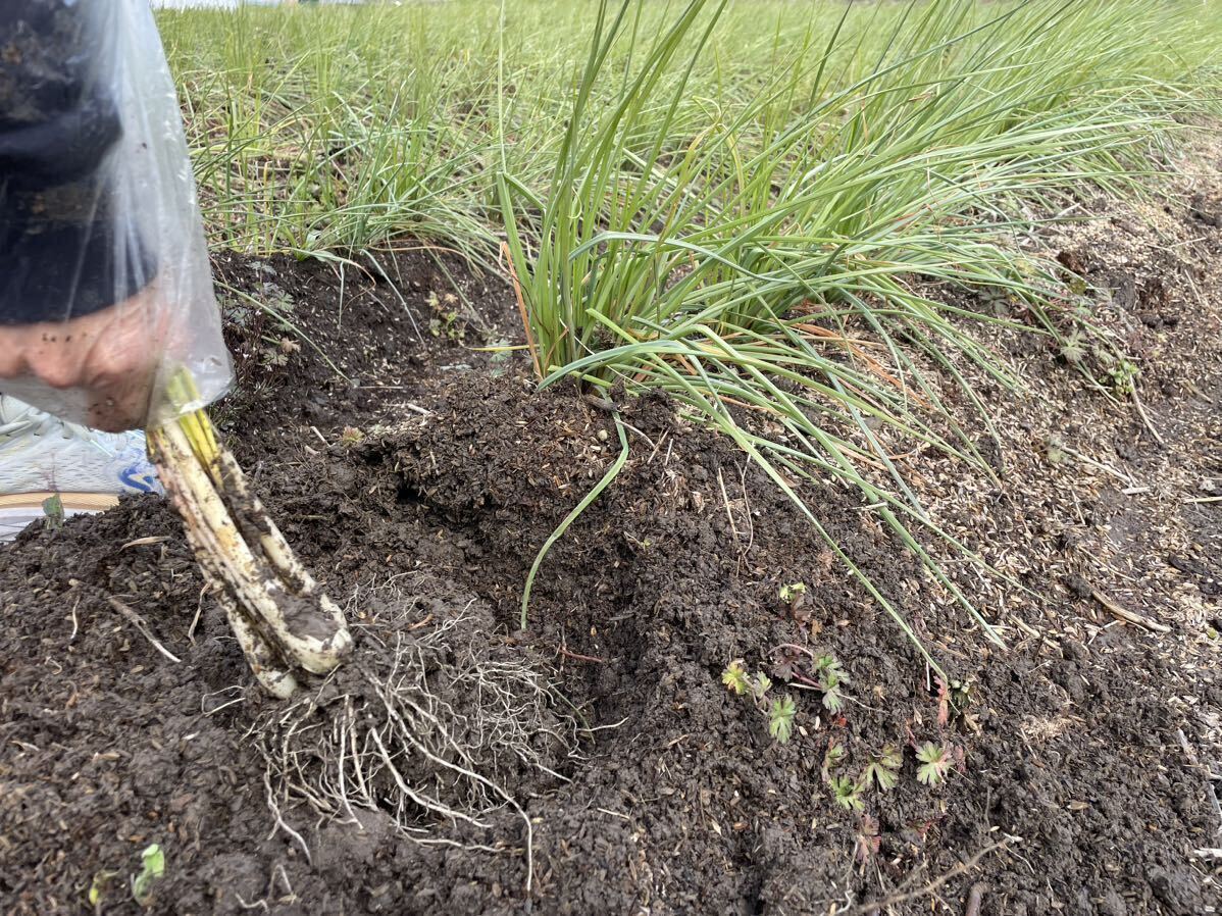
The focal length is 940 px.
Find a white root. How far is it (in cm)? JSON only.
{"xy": [421, 731], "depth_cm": 50.0}
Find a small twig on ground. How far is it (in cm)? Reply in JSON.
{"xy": [1128, 613], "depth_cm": 66.3}
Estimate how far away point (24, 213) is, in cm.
35.9
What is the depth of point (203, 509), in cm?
43.9
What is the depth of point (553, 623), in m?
0.613
